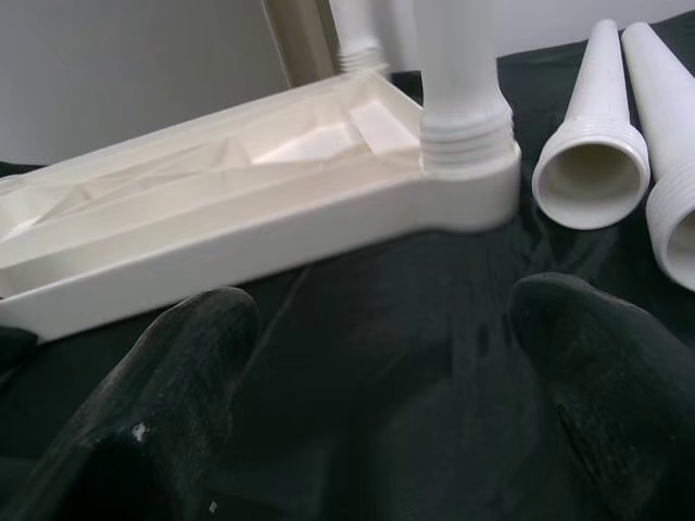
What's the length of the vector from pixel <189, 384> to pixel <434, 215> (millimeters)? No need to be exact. 169 millimeters.
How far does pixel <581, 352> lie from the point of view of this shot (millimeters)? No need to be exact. 74 millimeters.
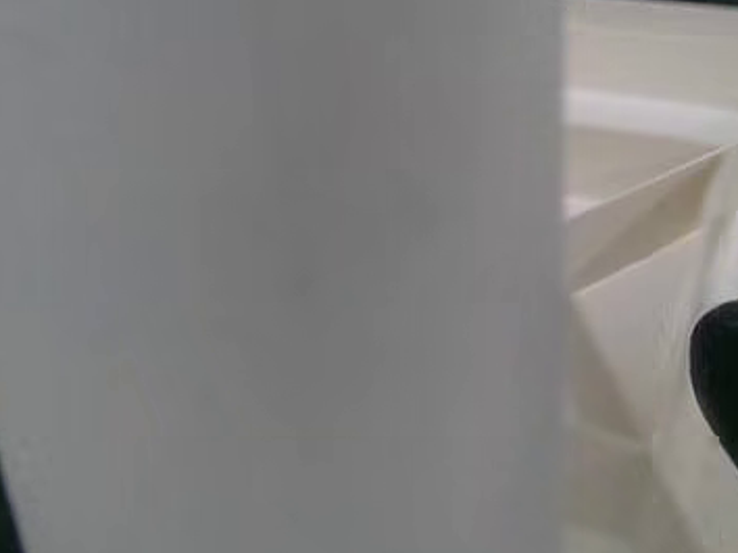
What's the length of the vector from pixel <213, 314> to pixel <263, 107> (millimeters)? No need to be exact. 13 millimeters.
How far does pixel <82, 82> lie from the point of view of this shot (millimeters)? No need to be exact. 50 millimeters.
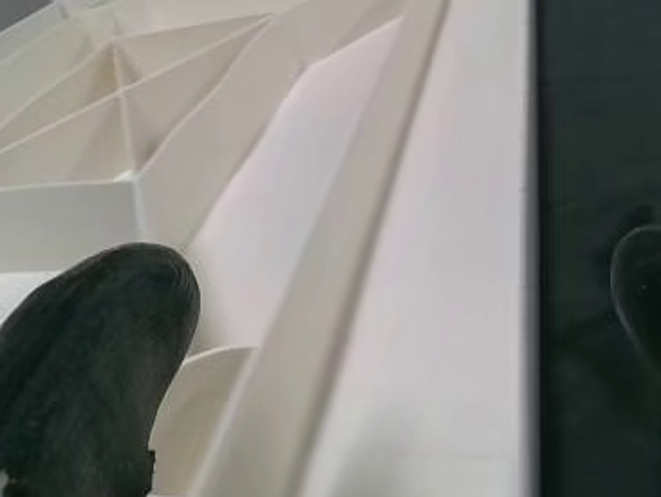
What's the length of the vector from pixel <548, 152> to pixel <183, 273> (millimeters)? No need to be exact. 184 millimeters.
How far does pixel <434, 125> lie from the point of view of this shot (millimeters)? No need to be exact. 265 millimeters.
